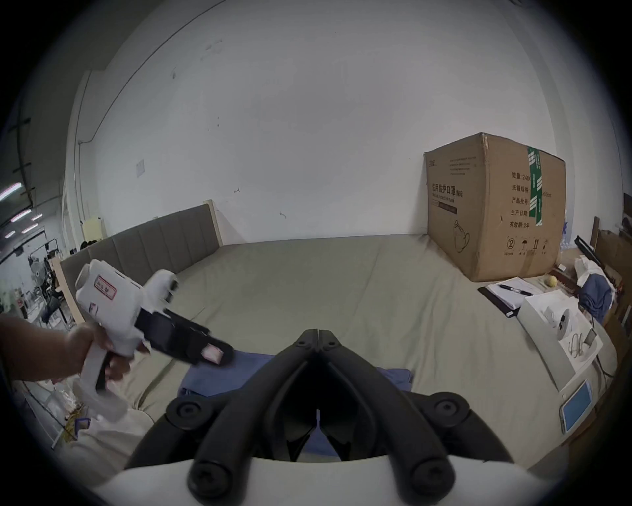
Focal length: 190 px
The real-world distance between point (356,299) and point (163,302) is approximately 48 centimeters.
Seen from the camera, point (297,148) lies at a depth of 104 centimeters.
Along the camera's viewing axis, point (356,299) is 53 centimeters out.
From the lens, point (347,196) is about 109 centimeters away.
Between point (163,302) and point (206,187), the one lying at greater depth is point (206,187).
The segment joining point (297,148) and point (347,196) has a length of 44 centimeters.
